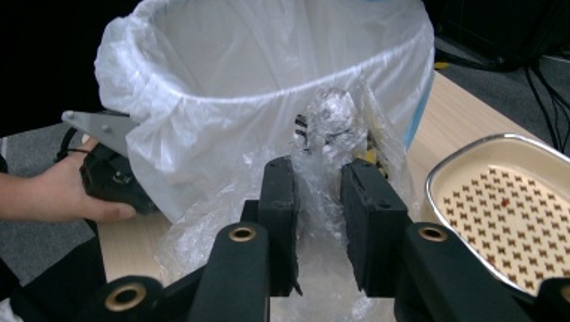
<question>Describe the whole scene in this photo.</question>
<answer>A black two-jawed gripper is holding crumpled clear plastic in front of a bin lined with a translucent white bag. The bin is on a light wooden surface, with a patterned cream tray to the right. On the left, a person's hand is holding a black device.</answer>
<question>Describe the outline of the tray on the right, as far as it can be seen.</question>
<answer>It looks like a rectangle with rounded corners, though part of it is out of view.</answer>
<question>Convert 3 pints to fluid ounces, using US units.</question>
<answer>3 US pints is 48 US fluid ounces.</answer>
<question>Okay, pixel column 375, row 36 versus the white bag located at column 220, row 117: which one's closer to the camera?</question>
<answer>the white bag located at column 220, row 117</answer>
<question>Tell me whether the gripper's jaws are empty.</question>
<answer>No, there is crumpled clear plastic between them.</answer>
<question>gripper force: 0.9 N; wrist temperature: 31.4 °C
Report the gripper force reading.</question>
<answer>0.9 N</answer>
